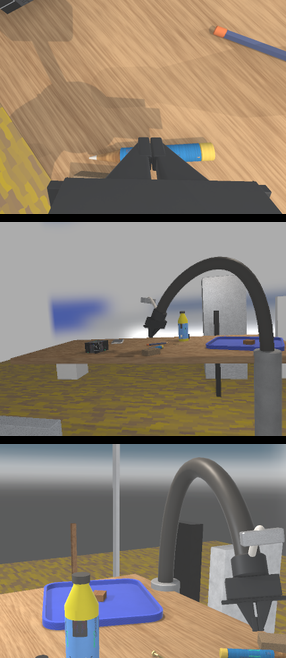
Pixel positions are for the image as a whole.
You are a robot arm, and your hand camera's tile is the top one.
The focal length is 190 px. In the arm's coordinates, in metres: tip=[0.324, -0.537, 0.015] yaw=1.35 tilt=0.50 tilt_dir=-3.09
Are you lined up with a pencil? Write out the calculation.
Pencil: at (260, 46)
Spot straight below the gripper: (152, 139)
Gap right in the image ≈ 0.115 m
Gap up in the image ≈ 0.102 m
Image right, in the arm's axes = (cos(yaw), sin(yaw)) = (cos(1.35), sin(1.35)) = (0.219, 0.976)
Image up, in the arm's axes = (-sin(yaw), cos(yaw)) = (-0.976, 0.219)
Move = gap right * image right + gap up * image up = 0.115 * (0.219, 0.976) + 0.102 * (-0.976, 0.219) = (-0.074, 0.135) m
Goal = tip + move = (0.324, -0.537) + (-0.074, 0.135) = (0.250, -0.402) m
Length of the move = sqrt((-0.074)^2 + 0.135^2) = 0.154 m
Lined up (within 0.02 m)? 0.154 >= 0.02, so no
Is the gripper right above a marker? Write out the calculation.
Marker: at (180, 150)
Spot straight below the gripper: (152, 139)
Gap right in the image ≈ 0.030 m
Gap up in the image ≈ -0.010 m
Image right, in the arm's axes = (cos(yaw), sin(yaw)) = (cos(1.35), sin(1.35)) = (0.219, 0.976)
Image up, in the arm's axes = (-sin(yaw), cos(yaw)) = (-0.976, 0.219)
Move = gap right * image right + gap up * image up = 0.030 * (0.219, 0.976) + (-0.010) * (-0.976, 0.219) = (0.016, 0.027) m
Goal = tip + move = (0.324, -0.537) + (0.016, 0.027) = (0.340, -0.510) m
Length of the move = sqrt(0.016^2 + 0.027^2) = 0.031 m
Lined up (within 0.02 m)? 0.031 >= 0.02, so no
